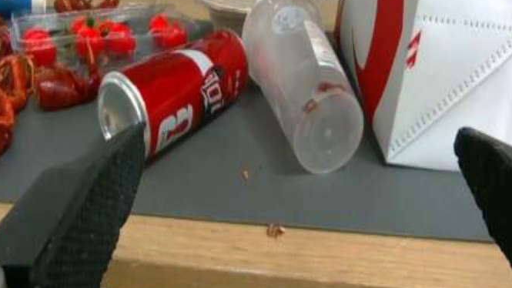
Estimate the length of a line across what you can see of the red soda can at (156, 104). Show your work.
True size ~ 14.4 cm
Edges: (101, 126), (247, 69)
Size in the image = sqrt((247 - 101)**2 + (126 - 69)**2) = 157 px
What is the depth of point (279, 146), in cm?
32.9
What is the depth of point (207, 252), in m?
0.230
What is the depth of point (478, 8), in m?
0.271
